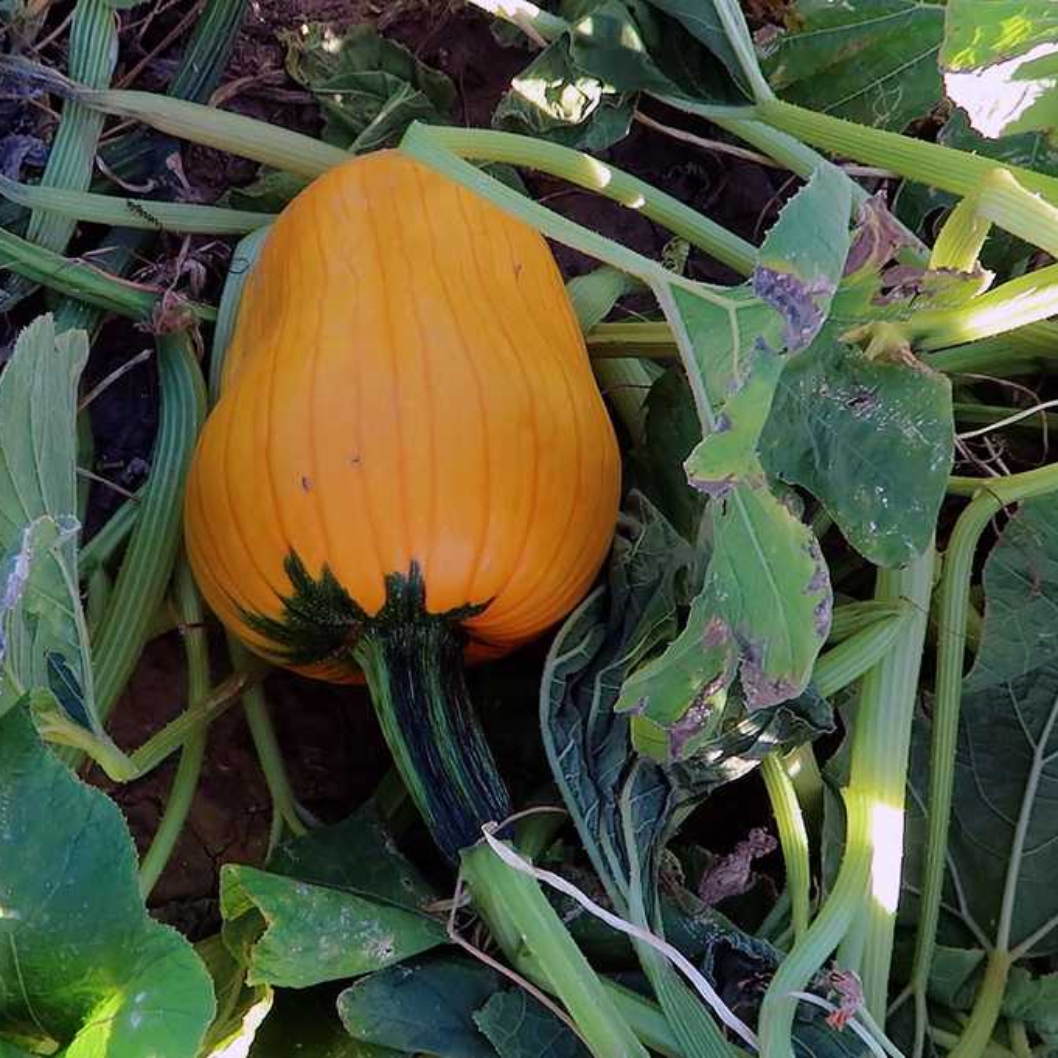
- Estimate the distance between the camera and the pumpkin located at column 406, row 460. Answer in m. No need to be exact. Reply in plain English.
- 0.93 meters, roughly.
- What is the longest measurement of the large green leaf located at column 723, row 466 (m)? No need to be exact. Reply in plain English.
- Roughly 0.23 meters at its longest.
- What's the physical length of the pumpkin located at column 406, row 460 (m)? No need to be exact. Reply in plain English.
- 0.32 meters.
